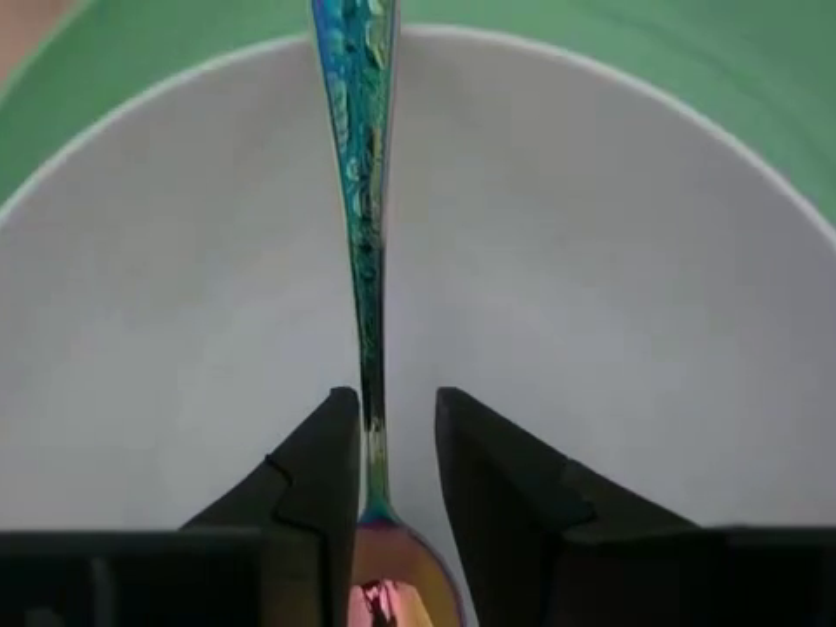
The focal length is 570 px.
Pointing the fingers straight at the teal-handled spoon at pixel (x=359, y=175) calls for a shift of 8 millimetres left and 45 millimetres up.
